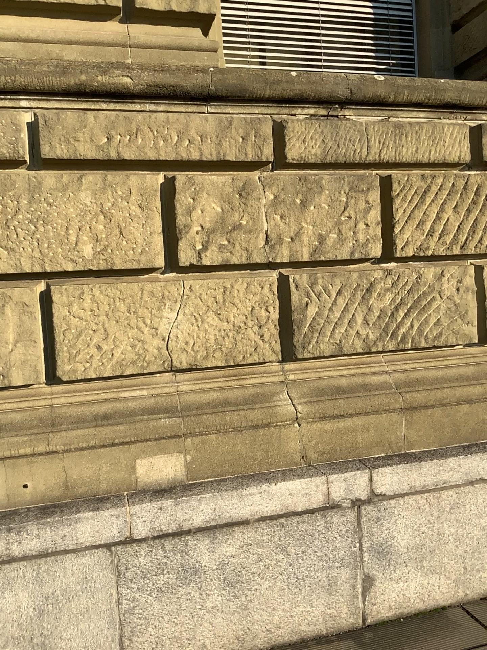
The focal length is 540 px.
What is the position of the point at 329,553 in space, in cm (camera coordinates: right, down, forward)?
(42, 114, 260)

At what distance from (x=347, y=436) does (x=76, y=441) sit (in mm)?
1334

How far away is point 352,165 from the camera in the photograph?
2848mm

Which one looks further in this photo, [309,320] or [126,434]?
[309,320]

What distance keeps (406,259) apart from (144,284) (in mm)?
1412

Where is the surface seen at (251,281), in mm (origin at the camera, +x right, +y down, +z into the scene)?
(44, -182, 2721)

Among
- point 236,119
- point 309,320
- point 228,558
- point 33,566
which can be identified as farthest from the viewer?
point 309,320

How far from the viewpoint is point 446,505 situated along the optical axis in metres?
2.76

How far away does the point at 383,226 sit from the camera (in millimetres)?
2875

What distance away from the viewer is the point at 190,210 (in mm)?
2619

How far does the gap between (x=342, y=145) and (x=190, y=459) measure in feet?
5.83

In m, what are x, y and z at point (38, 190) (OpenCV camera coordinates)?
(-0.92, -0.57, 2.43)

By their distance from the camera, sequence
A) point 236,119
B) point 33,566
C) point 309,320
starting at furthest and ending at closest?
point 309,320, point 236,119, point 33,566

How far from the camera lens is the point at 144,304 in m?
2.58

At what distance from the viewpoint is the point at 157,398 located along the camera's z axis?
261 centimetres

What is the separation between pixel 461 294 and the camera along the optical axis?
302 cm

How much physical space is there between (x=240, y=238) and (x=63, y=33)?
1.30 metres

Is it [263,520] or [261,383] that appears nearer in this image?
[263,520]

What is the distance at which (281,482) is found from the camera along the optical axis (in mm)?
2535

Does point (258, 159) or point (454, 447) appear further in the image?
point (454, 447)

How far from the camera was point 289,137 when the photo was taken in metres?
2.74

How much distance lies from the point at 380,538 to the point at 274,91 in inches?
90.3

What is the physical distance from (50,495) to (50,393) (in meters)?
0.46
